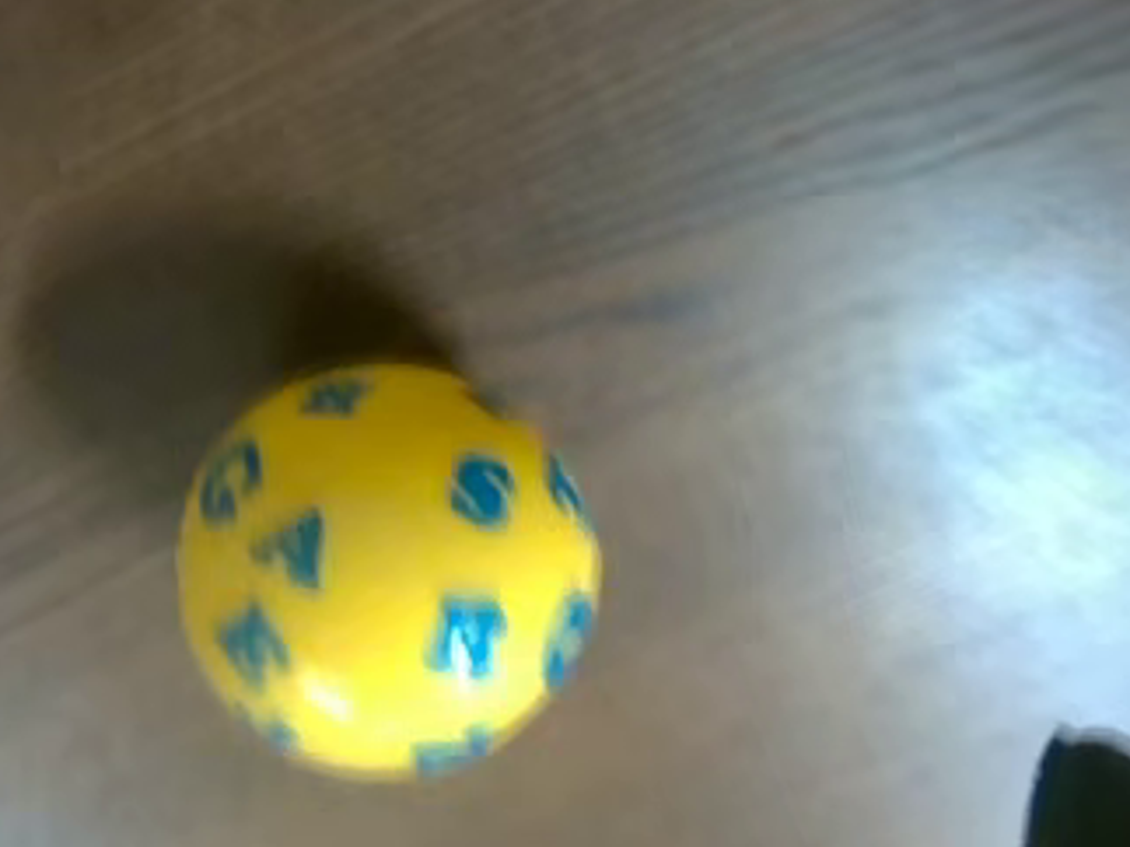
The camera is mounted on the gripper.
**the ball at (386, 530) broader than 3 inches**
no

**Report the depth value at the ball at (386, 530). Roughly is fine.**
6 inches

